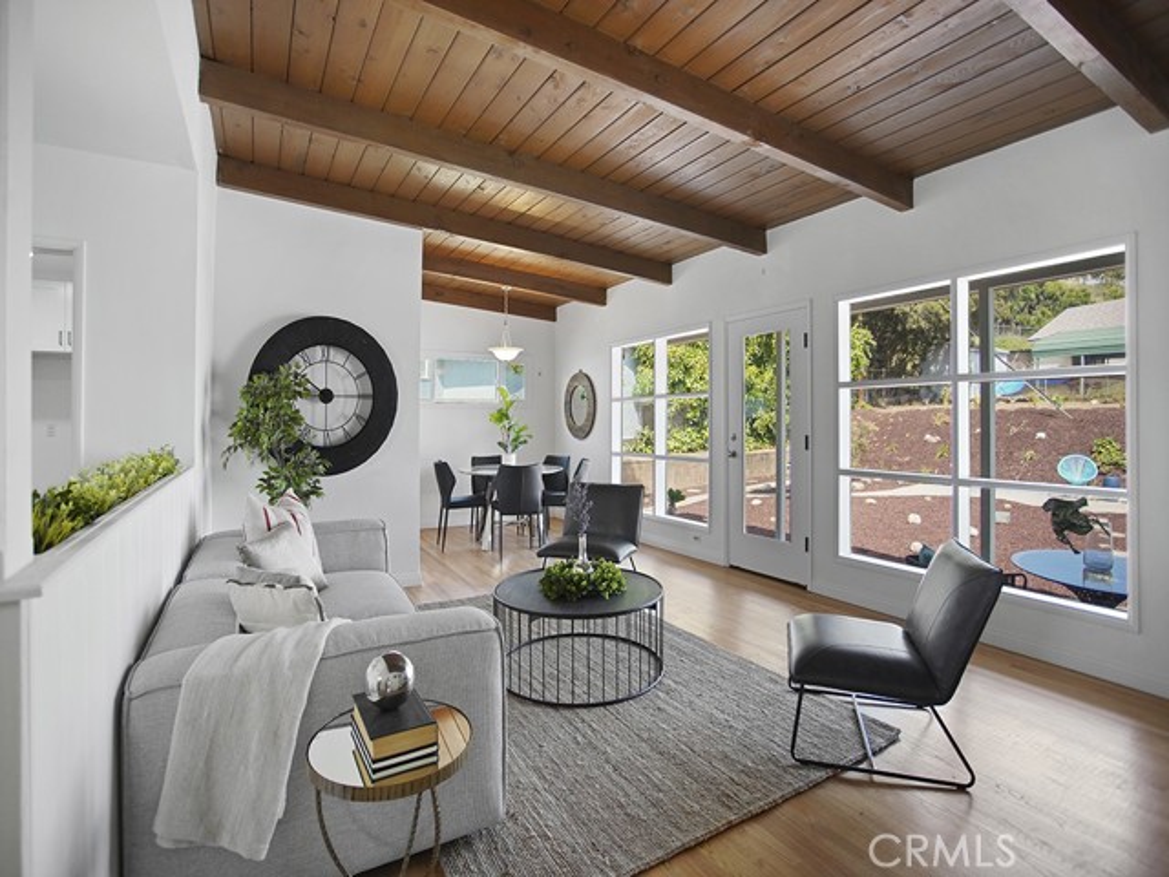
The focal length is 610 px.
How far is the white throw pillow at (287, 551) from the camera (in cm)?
244.7
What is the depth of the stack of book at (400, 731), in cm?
119.6
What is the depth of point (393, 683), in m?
1.278
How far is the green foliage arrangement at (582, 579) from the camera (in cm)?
278.7
